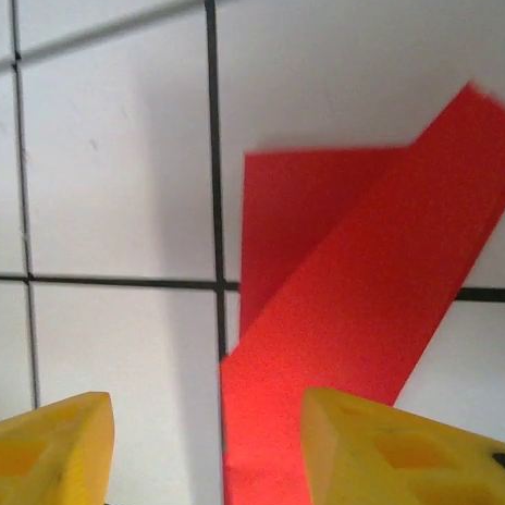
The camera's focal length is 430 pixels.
Query: What's the hand-relative offset to the red paper sheet seen at column 354, row 276? Roughly is fine.
Result: 0.05 m right / 0.01 m up / 0.05 m forward
